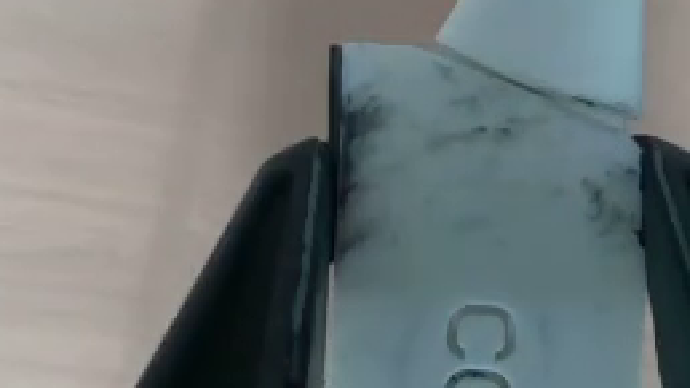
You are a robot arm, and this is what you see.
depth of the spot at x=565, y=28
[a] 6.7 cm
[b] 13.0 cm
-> b
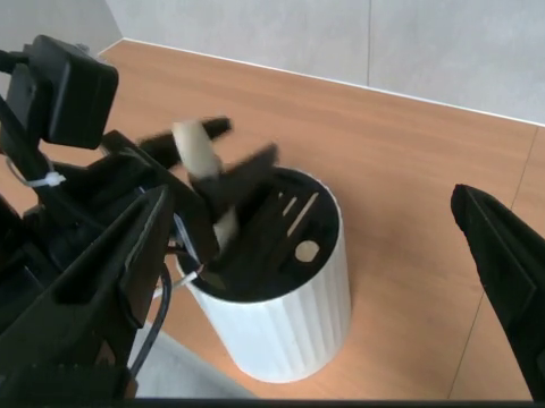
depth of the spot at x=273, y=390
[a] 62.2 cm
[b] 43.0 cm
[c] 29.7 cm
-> b
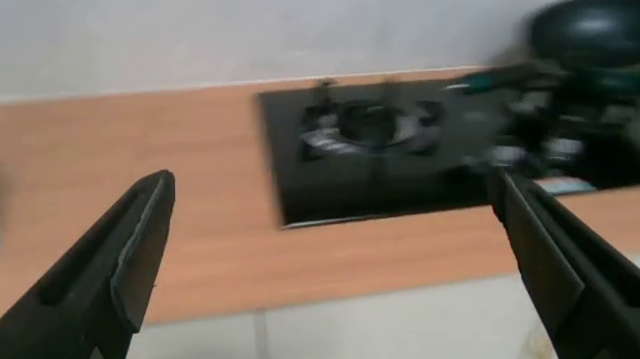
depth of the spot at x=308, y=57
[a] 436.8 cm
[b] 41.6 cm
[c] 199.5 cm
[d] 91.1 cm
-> d
